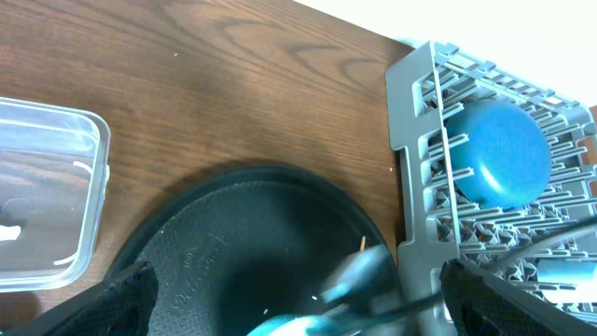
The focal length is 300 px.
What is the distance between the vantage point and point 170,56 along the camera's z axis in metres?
0.384

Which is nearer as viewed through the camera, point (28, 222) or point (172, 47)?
point (28, 222)

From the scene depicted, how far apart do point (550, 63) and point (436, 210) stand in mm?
519

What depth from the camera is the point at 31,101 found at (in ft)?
1.006

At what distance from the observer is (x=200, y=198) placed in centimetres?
34.9

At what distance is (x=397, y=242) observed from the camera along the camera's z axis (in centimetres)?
45.8

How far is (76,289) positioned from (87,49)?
0.261 metres

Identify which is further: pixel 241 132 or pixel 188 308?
pixel 241 132

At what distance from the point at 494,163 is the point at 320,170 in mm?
264

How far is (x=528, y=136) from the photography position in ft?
1.602

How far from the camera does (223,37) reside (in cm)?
42.7

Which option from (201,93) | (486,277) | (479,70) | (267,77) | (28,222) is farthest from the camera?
(479,70)

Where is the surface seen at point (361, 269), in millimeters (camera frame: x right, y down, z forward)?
(43, 72, 217)

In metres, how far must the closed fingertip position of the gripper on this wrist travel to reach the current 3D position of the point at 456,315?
0.049

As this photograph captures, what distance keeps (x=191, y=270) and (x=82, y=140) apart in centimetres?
16.6

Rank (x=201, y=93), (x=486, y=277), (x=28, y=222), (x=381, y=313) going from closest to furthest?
(x=486, y=277)
(x=381, y=313)
(x=28, y=222)
(x=201, y=93)

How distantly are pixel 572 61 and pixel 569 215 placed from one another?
0.331 metres

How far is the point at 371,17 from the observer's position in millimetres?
540

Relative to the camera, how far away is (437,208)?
0.413 meters

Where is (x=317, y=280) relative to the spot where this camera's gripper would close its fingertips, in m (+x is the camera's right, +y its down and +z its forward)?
(0.022, 0.108, 0.288)

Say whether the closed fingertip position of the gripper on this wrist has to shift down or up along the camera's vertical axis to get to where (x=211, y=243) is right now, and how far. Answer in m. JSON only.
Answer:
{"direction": "down", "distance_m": 0.051}

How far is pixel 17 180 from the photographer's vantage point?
0.283 metres

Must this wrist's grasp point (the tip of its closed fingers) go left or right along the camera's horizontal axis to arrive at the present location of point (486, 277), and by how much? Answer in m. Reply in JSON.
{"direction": "right", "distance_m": 0.049}

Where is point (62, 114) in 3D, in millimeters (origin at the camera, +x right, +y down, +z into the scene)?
(-184, -42, 232)

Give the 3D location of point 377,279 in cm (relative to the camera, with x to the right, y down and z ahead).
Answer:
(5.5, 8.0, 21.8)

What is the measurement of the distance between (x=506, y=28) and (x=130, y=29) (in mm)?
630
